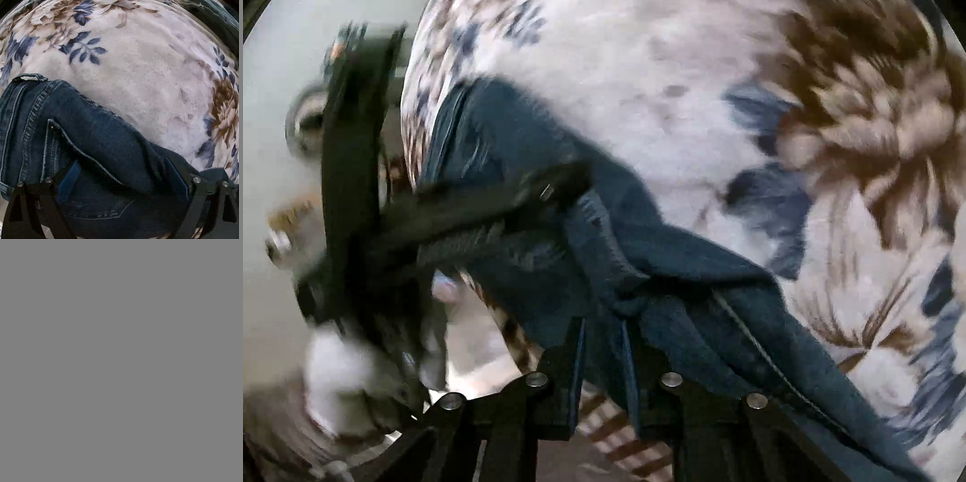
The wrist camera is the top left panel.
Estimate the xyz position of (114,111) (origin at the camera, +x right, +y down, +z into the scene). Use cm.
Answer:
(-0.6, -0.9, 12.7)

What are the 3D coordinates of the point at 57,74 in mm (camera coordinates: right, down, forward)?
(-82, -59, 124)

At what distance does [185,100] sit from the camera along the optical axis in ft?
0.45

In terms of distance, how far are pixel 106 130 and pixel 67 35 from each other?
160 millimetres

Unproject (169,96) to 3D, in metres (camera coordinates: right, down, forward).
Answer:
(0.065, -0.030, 0.133)

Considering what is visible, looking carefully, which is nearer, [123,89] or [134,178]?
[134,178]

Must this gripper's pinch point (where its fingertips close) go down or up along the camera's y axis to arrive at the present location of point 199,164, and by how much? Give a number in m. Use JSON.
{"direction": "down", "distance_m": 0.029}

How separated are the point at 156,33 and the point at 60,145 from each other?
0.656ft

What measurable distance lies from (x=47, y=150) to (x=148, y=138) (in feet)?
0.37

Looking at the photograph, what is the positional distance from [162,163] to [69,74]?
14.8 centimetres

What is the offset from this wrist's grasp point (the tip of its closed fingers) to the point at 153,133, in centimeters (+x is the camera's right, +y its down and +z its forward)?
(3.9, -2.3, 0.0)

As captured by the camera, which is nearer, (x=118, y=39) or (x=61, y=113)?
(x=61, y=113)

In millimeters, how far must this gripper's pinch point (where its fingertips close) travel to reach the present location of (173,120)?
77

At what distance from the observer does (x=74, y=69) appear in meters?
0.12

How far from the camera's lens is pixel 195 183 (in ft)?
0.19

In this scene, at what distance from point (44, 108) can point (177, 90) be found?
0.16 m

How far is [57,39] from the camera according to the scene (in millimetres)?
124

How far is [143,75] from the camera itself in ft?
0.43

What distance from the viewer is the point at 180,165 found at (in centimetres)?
8.2

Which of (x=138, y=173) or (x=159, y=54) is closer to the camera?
(x=138, y=173)

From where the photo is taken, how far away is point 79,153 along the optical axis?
97 mm

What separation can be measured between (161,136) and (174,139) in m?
0.02

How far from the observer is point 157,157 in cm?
10.2

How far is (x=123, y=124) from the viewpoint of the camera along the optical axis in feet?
0.34

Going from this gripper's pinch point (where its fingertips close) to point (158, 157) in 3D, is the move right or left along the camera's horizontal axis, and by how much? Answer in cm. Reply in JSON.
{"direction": "right", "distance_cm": 3.6}
